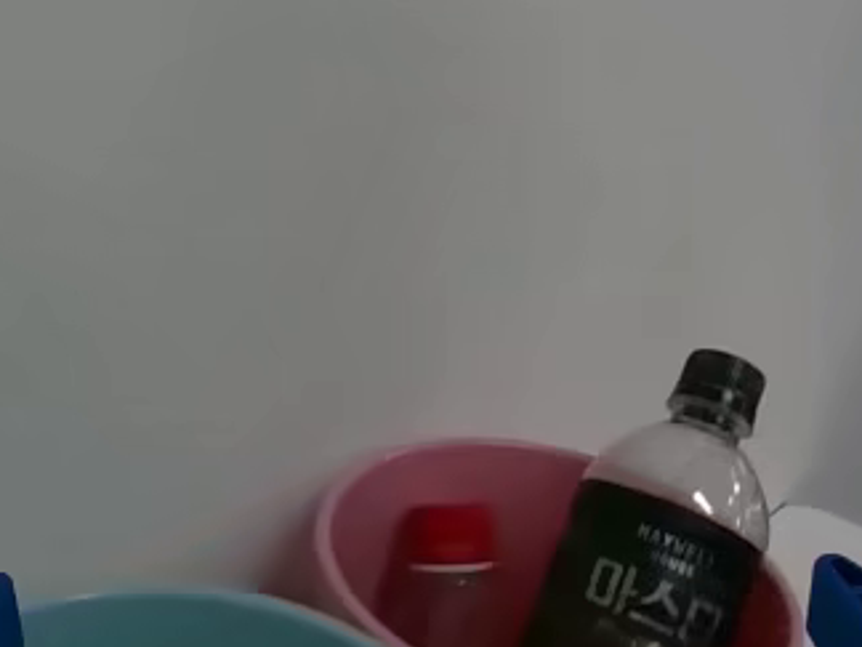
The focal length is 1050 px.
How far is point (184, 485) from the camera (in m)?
0.335
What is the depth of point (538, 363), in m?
0.476
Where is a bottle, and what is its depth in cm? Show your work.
Location: (655, 565)
Endpoints: (572, 504), (757, 572)
Size in pixels = sqrt((757 - 572)^2 + (572 - 504)^2) = 197 px
Actual size: about 6.6 cm
Depth = focal length * actual size / size in pixels = 1050 * 6.6 / 197 = 35.2 cm
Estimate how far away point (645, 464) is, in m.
0.365
